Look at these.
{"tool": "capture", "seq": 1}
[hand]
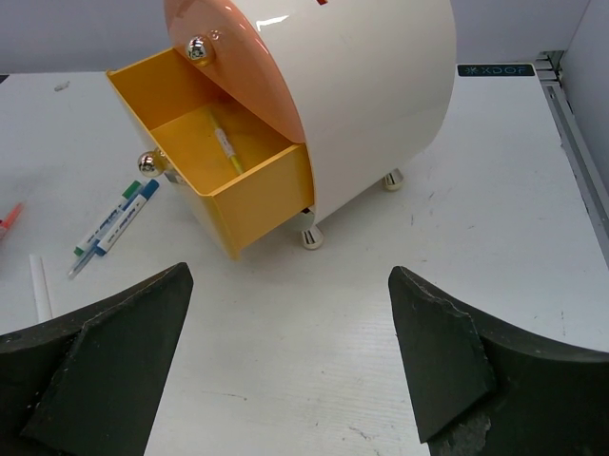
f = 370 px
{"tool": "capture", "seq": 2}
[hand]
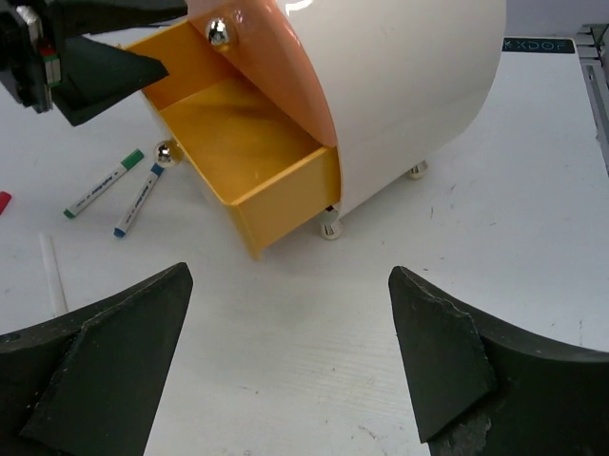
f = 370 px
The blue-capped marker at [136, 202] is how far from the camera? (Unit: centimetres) about 45.2 centimeters
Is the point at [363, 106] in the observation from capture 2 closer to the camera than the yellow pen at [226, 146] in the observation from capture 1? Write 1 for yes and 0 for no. 1
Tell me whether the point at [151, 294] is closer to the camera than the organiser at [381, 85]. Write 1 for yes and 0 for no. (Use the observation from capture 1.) 1
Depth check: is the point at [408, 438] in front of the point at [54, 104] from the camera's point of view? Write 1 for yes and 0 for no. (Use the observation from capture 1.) 1
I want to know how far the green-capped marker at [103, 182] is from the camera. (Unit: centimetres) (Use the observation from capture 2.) about 48.1 centimeters
